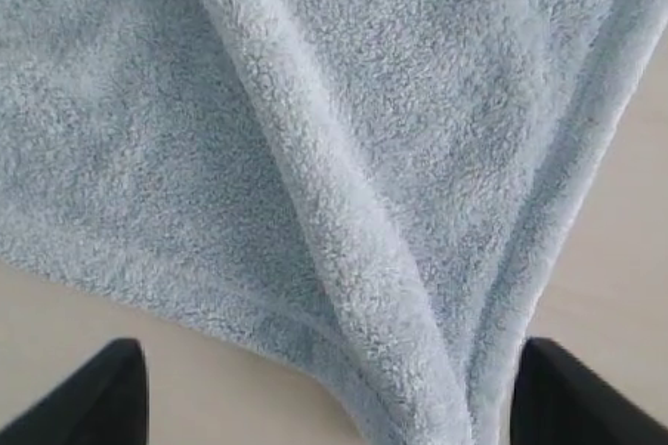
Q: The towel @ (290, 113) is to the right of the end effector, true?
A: No
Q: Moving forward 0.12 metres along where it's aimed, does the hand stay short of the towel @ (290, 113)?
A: Yes
